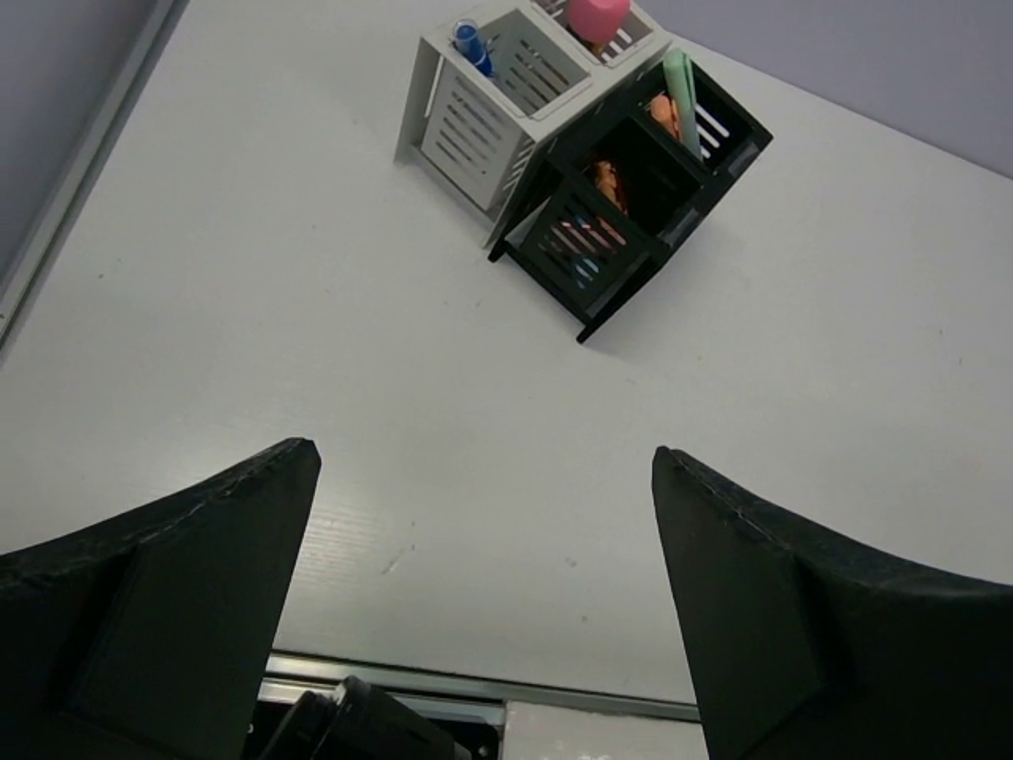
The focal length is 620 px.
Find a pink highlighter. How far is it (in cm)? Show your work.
Location: (589, 24)
Endpoints: (569, 27), (619, 27)
Apparent size = 619 − 569 = 50 px
True size ≈ 3.8 cm
Depth = focal length × true size ÷ apparent size = 620 × 3.8 ÷ 50 = 47.1 cm
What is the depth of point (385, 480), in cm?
42.9
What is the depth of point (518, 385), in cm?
48.8
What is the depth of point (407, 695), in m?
0.386
